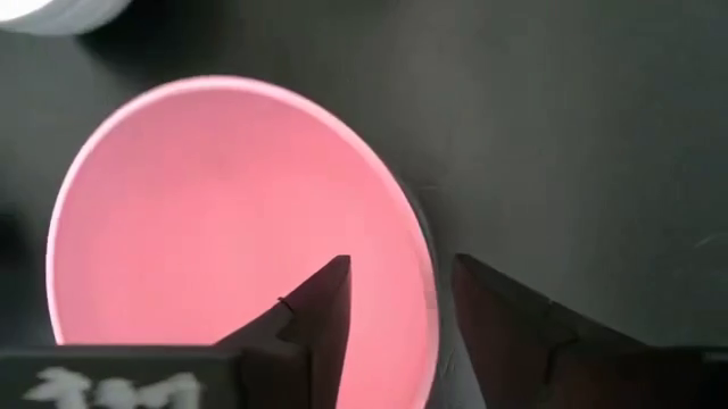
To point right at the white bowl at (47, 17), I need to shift two hundred eight millimetres left and eighty-five millimetres up.
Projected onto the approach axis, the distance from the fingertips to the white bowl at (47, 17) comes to one hundred fifty-seven millimetres.
